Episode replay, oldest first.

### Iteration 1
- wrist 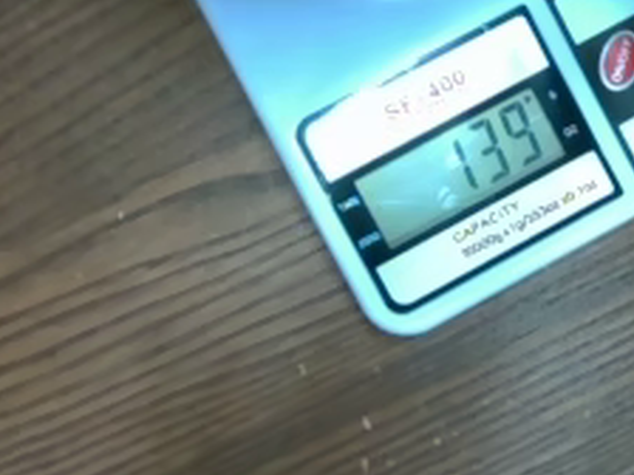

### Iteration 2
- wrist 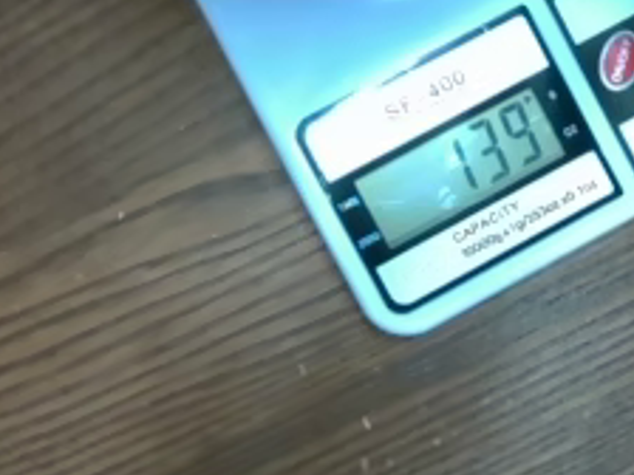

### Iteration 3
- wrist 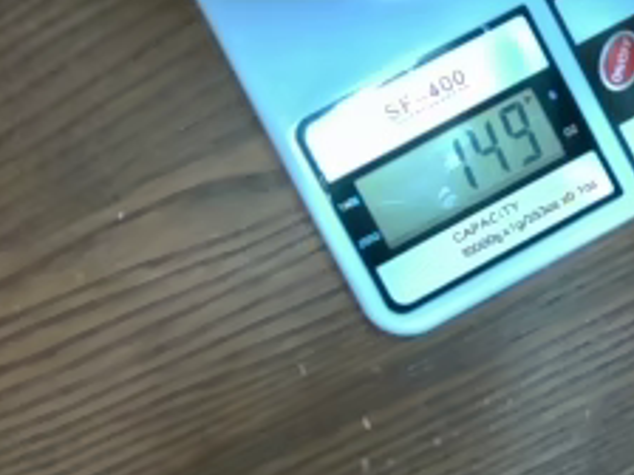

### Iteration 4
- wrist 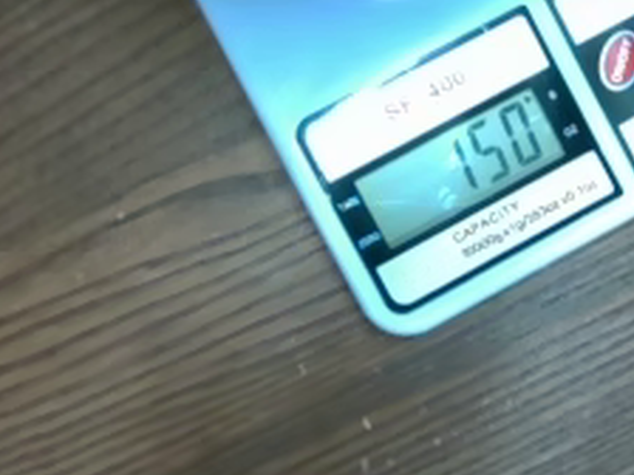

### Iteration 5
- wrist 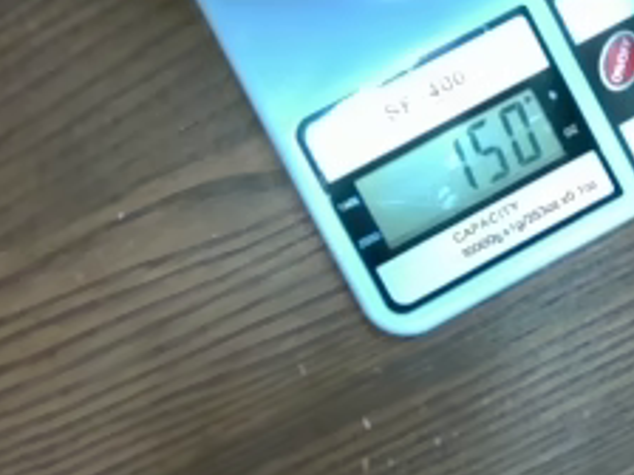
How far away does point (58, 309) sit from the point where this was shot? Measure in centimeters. 26.2
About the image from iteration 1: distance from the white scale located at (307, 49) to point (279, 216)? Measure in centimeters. 4.7
